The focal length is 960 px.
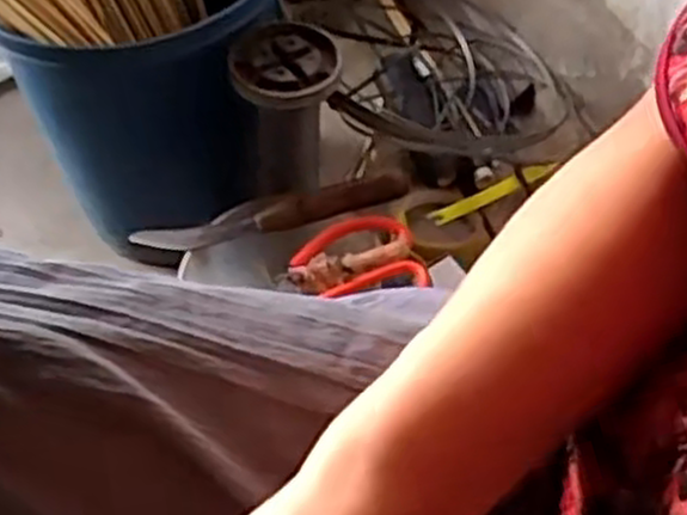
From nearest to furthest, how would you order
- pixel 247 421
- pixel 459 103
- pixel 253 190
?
pixel 247 421, pixel 253 190, pixel 459 103

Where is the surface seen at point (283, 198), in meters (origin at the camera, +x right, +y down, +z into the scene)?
(-0.047, -0.046, 0.762)

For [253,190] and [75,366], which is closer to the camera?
[75,366]

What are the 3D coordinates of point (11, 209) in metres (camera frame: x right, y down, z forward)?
(-0.330, -0.047, 0.949)

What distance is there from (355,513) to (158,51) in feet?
1.698

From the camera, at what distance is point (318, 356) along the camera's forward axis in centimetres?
36.6

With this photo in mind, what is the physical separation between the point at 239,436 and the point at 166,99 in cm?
46.6

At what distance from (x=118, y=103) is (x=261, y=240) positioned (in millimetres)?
152

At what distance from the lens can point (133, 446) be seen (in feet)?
1.056

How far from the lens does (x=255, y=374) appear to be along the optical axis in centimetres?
34.8

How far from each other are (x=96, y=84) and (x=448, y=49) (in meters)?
0.444

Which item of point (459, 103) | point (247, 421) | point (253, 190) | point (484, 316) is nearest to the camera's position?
point (484, 316)

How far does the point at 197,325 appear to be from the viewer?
13.75 inches

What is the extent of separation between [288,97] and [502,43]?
14.77 inches

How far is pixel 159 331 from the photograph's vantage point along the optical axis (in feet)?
1.112

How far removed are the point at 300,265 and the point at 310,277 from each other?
17 mm

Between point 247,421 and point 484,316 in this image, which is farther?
point 247,421

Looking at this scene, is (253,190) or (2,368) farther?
(253,190)

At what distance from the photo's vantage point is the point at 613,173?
34.0 centimetres

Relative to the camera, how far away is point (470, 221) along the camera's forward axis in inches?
35.44

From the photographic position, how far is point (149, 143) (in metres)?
0.788

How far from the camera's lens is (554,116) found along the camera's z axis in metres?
0.957

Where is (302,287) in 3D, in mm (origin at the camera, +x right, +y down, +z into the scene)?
(-31, 23, 721)
